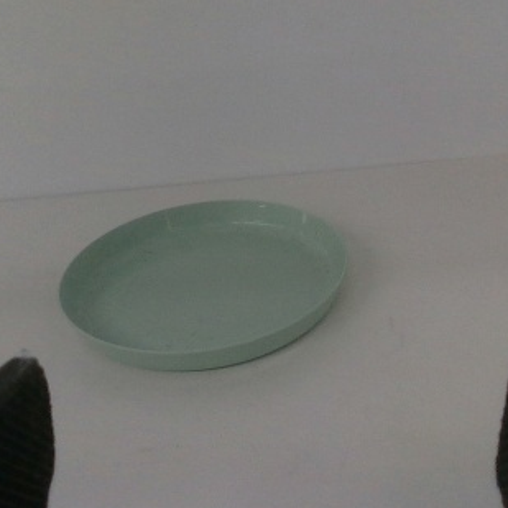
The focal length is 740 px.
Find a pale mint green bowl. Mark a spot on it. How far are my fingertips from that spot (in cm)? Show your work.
Where the fingertips would meet: pixel (271, 421), depth ≈ 11.9 cm
Pale mint green bowl: pixel (201, 285), depth ≈ 48.6 cm
Forward = object depth - fingertip depth = 48.6 - 11.9 = 36.7 cm
Right of the fingertips ≈ -2.3 cm
Down from the fingertips ≈ 1.0 cm
Total distance = sqrt(forward^2 + right^2 + down^2) = sqrt(36.7^2 + (-2.3)^2 + 1.0^2) = 36.8 cm
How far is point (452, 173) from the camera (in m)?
0.604
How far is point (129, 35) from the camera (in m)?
0.588
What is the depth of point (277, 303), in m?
0.455
